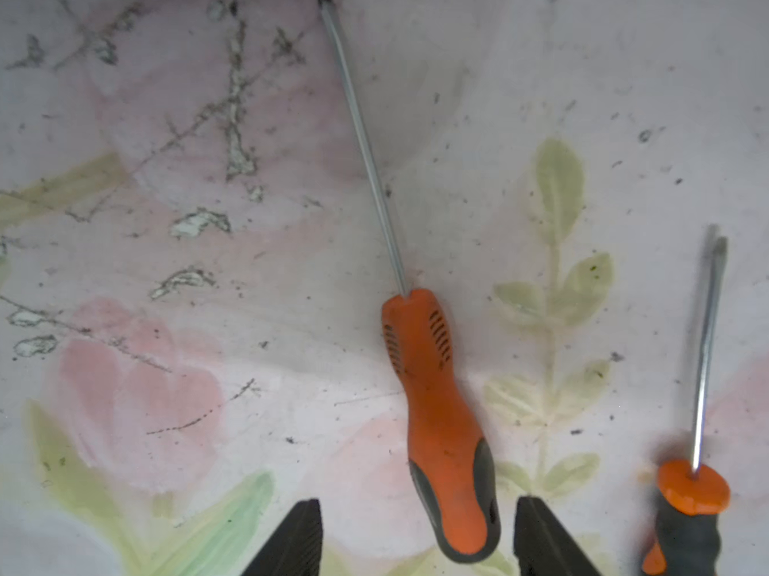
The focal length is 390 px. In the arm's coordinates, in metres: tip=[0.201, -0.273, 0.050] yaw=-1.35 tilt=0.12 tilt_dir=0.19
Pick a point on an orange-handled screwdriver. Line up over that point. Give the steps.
Orange-handled screwdriver: at (441, 433)
Where the gripper would land: (418, 464)
Gap right in the image: about 0.007 m
Gap up in the image: about 0.009 m
Image right, in the arm's axes = (cos(yaw), sin(yaw)) = (cos(-1.35), sin(-1.35)) = (0.219, -0.976)
Image up, in the arm's axes = (-sin(yaw), cos(yaw)) = (0.976, 0.219)
Move = gap right * image right + gap up * image up = 0.007 * (0.219, -0.976) + 0.009 * (0.976, 0.219) = (0.010, -0.005) m
Goal = tip + move = (0.201, -0.273) + (0.010, -0.005) = (0.211, -0.278) m
Distance to move = sqrt(0.010^2 + (-0.005)^2) = 0.011 m
Lined up to begin with (within 0.02 m)? 0.011 < 0.02, so yes
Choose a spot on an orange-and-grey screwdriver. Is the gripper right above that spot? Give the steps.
Orange-and-grey screwdriver: at (688, 540)
Where the gripper would land: (418, 464)
Gap right in the image: about 0.089 m
Gap up in the image: about -0.031 m
Image right, in the arm's axes = (cos(yaw), sin(yaw)) = (cos(-1.35), sin(-1.35)) = (0.219, -0.976)
Image up, in the arm's axes = (-sin(yaw), cos(yaw)) = (0.976, 0.219)
Move = gap right * image right + gap up * image up = 0.089 * (0.219, -0.976) + (-0.031) * (0.976, 0.219) = (-0.011, -0.094) m
Goal = tip + move = (0.201, -0.273) + (-0.011, -0.094) = (0.190, -0.367) m
Distance to move = sqrt((-0.011)^2 + (-0.094)^2) = 0.095 m
Lined up (within 0.02 m)? 0.095 >= 0.02, so no
